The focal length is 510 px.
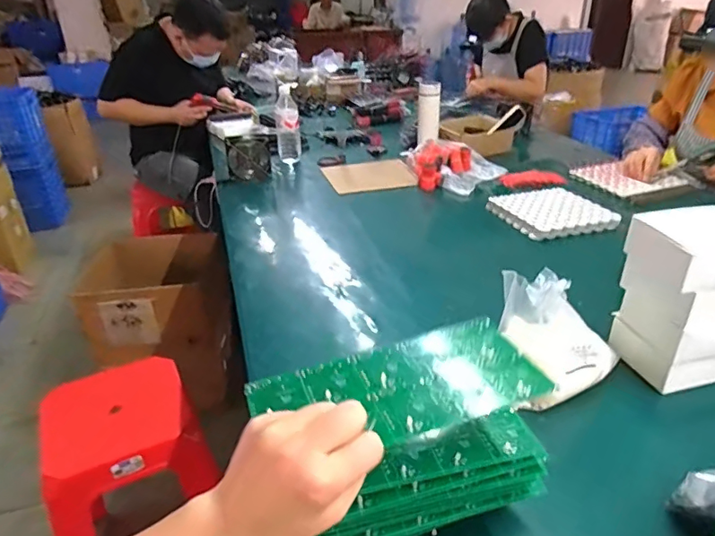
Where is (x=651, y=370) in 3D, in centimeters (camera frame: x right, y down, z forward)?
(40.5, 14.1, 70.3)

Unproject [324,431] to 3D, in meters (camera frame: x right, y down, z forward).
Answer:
(-0.020, 0.098, 0.303)

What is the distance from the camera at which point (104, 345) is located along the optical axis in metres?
1.558

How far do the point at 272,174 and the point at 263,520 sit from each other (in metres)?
1.314

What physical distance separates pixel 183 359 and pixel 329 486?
1.369 meters

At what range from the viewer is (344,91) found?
2.732 metres

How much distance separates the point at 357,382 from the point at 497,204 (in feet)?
3.197

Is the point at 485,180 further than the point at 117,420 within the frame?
Yes

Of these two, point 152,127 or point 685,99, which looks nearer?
point 685,99

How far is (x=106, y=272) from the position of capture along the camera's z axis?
171.1 centimetres

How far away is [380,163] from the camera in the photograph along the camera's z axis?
5.355 ft

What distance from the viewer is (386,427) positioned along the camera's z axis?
364 millimetres

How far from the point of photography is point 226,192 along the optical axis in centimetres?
150.9

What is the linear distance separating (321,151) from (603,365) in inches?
50.73

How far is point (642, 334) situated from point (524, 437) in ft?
1.219

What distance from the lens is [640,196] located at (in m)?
1.380

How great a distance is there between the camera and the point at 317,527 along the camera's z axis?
30.5 centimetres

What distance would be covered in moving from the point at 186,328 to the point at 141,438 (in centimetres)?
55.8

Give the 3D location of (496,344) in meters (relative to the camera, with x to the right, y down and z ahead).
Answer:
(0.121, 0.067, 0.443)

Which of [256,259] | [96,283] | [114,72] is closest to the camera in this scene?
[256,259]

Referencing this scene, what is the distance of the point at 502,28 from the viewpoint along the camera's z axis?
2.551m

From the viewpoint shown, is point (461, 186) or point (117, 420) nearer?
point (117, 420)

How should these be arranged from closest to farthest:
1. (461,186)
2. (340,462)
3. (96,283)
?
(340,462)
(461,186)
(96,283)
